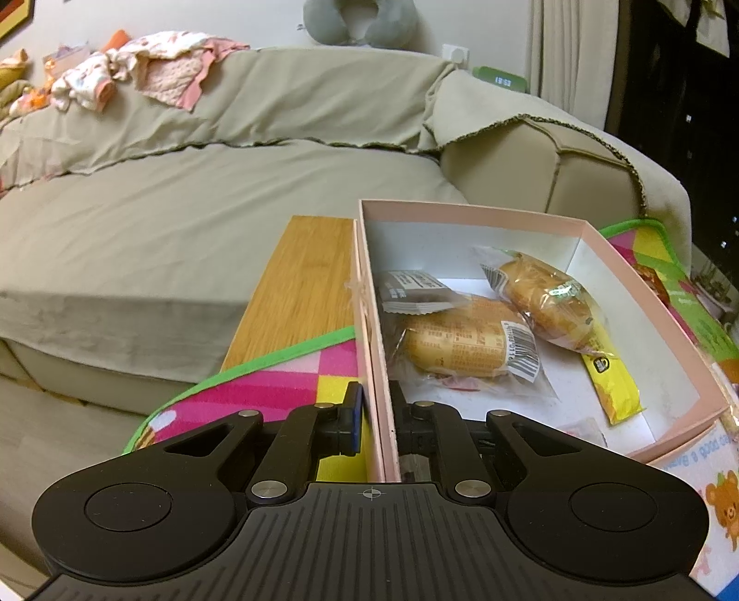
In this image, the depth of the yellow packet at pixel [610, 384] is roughly 18.1 centimetres.
Of the spot at [471, 374] and the pink box at pixel [485, 213], the shallower in depth is the spot at [471, 374].
From the viewpoint of this photo, the spot at [227, 85] is 72.0 centimetres away.
Taking depth into account, the pink box at pixel [485, 213] and the yellow packet at pixel [610, 384] are 14.6 centimetres apart.
The spot at [138, 499] lies at roughly 4.8 centimetres from the camera.
Seen from the camera, of the spot at [186, 266] and the spot at [251, 29] the further one is the spot at [251, 29].
Measured from the camera, the closer of the spot at [344, 24] and the spot at [499, 180] is the spot at [499, 180].
